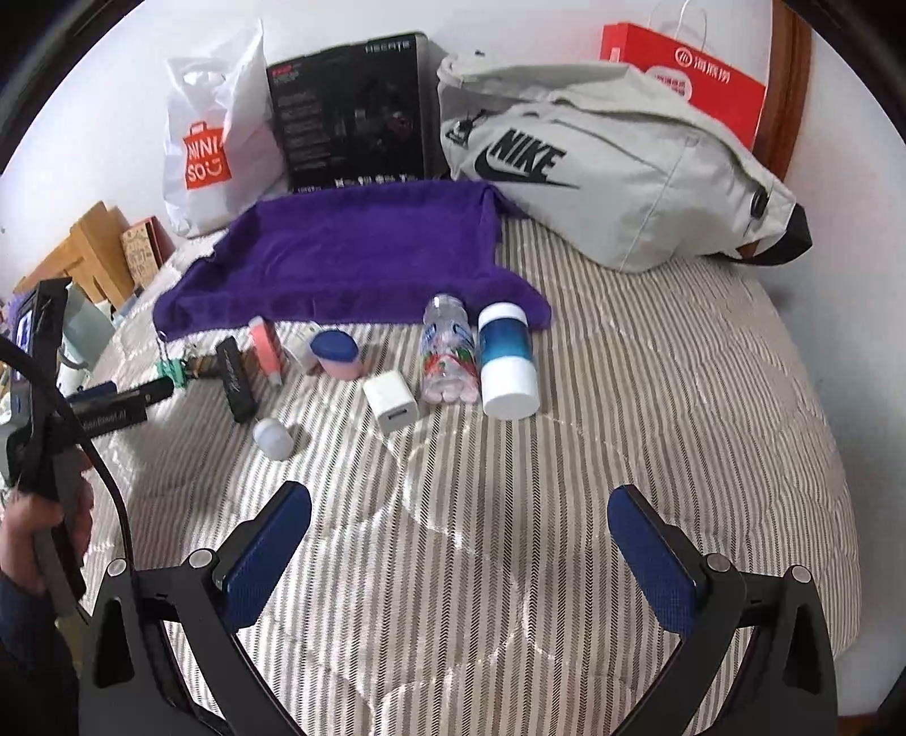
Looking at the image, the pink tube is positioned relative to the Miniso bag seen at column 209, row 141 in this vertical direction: down.
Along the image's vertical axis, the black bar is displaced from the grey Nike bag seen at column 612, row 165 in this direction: down.
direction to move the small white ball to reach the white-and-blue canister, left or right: right
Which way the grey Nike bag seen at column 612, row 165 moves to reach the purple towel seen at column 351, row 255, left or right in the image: left.
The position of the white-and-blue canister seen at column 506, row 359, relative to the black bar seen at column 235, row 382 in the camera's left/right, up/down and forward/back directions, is 0.204 m to the right, 0.014 m up and 0.017 m back.
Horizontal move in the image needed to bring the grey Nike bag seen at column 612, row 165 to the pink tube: left.
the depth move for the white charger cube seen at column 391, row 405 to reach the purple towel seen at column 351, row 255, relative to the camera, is farther
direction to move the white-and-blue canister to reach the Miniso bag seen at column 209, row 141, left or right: left
